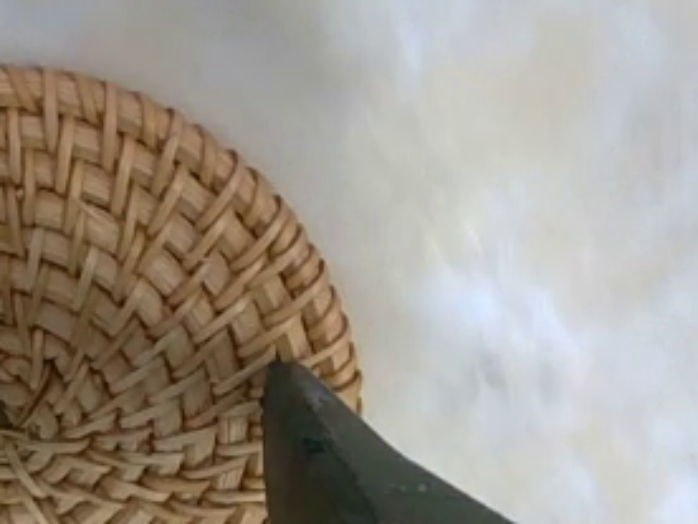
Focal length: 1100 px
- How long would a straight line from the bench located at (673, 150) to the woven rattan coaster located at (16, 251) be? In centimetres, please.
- They're about 8.9 centimetres apart.
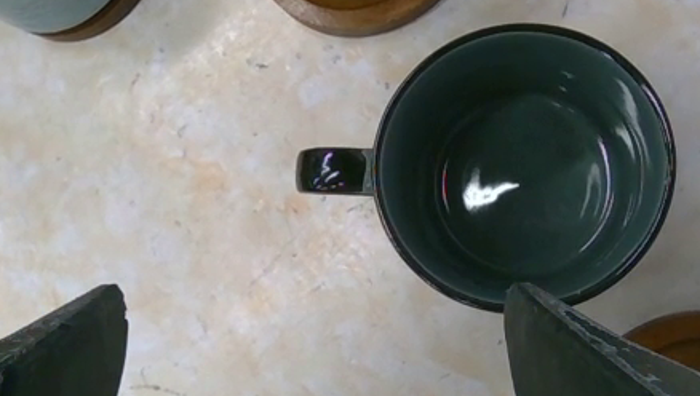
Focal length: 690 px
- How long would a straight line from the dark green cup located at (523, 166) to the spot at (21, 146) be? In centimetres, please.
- They're about 26.8 centimetres apart.
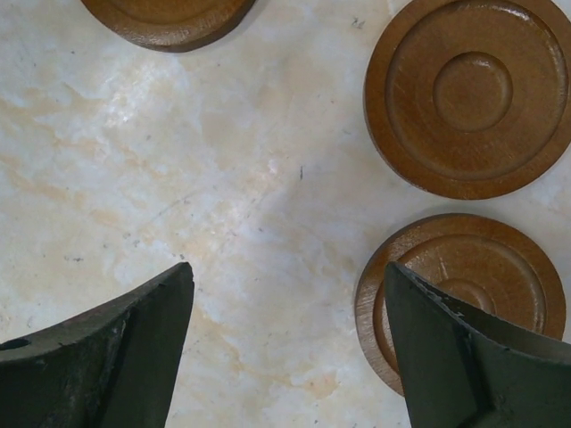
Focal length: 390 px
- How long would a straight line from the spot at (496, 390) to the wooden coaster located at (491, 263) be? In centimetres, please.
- They're about 15.0 centimetres apart.
